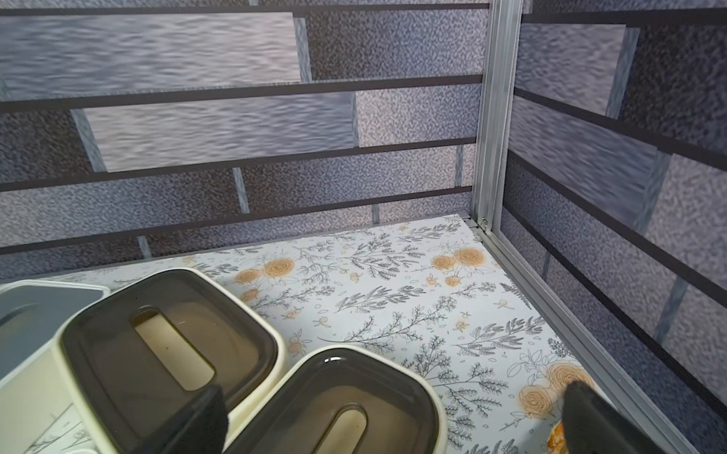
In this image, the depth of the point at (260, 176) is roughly 0.545 m.
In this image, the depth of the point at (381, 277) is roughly 0.453 m.
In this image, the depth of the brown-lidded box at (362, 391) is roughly 0.240 m.
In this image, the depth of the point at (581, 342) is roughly 0.390 m.
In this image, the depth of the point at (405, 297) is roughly 0.417 m.
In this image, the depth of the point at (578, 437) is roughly 0.091 m.
